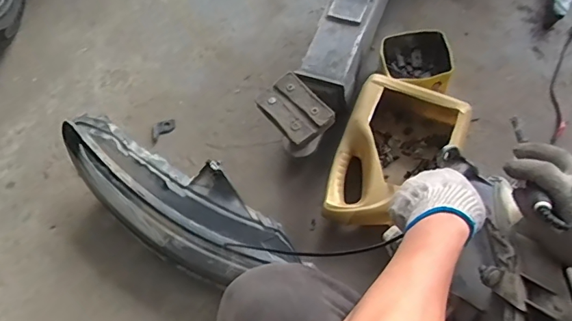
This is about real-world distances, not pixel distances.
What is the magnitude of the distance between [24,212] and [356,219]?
0.670m

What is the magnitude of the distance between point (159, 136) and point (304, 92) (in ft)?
1.201

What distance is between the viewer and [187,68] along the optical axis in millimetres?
1024

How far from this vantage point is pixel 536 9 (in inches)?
41.93

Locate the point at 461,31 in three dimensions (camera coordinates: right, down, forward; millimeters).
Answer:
(405, -299, 1050)

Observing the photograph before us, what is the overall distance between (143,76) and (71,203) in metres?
0.329

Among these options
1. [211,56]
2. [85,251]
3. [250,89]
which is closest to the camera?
[85,251]

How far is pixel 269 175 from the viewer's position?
92.0cm

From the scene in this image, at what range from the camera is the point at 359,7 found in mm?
914

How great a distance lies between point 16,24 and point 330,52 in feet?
2.641

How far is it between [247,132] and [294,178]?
16.0cm

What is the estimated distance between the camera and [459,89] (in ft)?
3.284

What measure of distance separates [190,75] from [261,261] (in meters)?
0.488

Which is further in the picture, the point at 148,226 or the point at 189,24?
the point at 189,24

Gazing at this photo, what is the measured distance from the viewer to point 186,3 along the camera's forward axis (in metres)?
1.167

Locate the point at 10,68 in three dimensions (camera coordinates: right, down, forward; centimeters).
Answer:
(-66.3, -22.2, 109.4)

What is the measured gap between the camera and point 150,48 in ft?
3.623

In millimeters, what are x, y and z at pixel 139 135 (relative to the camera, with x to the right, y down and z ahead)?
(-321, -55, 994)

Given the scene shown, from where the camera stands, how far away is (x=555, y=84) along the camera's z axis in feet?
3.288

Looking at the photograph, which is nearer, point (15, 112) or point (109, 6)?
point (15, 112)

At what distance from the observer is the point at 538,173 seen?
1.607ft

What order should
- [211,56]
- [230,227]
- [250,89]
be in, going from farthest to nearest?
[211,56] → [250,89] → [230,227]

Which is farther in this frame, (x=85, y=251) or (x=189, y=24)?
(x=189, y=24)
